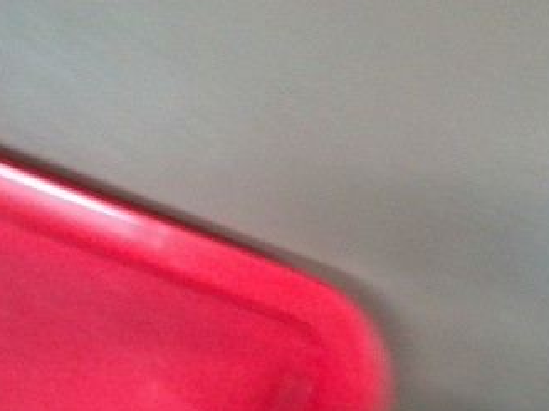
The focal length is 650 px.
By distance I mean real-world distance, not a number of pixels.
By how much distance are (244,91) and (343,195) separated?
1.94 inches

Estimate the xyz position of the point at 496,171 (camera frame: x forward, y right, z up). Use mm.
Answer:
(226, 79, 12)

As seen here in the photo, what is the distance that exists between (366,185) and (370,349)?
0.058 metres

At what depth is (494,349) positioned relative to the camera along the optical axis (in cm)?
23.0

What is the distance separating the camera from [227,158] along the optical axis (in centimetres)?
23.1

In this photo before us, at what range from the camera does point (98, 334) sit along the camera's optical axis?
23.6 cm

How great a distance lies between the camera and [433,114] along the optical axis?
22.6 cm

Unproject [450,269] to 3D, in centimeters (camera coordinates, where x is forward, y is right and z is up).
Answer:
(22.9, 6.4, -2.3)

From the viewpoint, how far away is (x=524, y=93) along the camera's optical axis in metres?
0.224

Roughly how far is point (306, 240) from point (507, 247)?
0.073m

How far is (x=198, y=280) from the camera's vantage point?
0.209 meters

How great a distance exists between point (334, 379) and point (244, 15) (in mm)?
127

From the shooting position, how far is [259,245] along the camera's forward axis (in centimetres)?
23.2

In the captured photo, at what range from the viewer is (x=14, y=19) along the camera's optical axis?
23.2 cm

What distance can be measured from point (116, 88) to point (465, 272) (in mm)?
138

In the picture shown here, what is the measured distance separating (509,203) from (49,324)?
0.553 ft

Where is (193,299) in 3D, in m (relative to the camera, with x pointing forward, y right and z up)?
(0.233, -0.028, -0.033)

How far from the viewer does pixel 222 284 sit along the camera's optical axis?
206 millimetres
